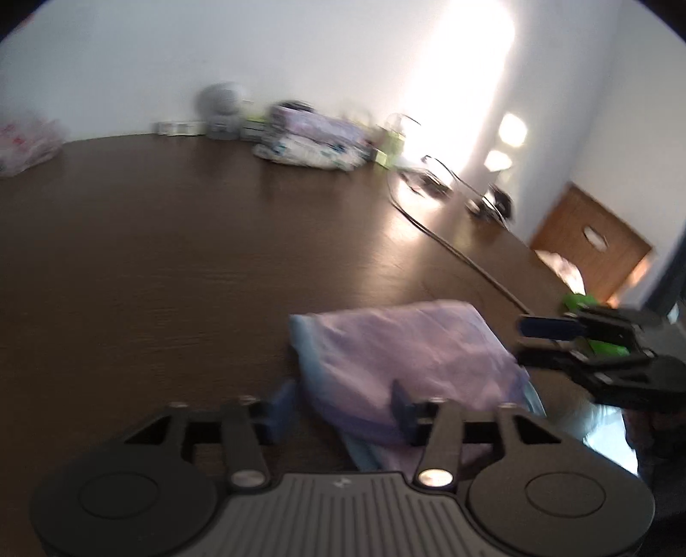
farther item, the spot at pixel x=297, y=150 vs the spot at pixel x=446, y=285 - the spot at pixel x=297, y=150
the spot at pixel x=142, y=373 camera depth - 16.0 cm
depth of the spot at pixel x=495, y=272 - 40.7 cm
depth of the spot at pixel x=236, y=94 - 52.5 cm
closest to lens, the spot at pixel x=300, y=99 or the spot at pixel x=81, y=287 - the spot at pixel x=81, y=287
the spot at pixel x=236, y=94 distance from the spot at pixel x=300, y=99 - 17.0 cm
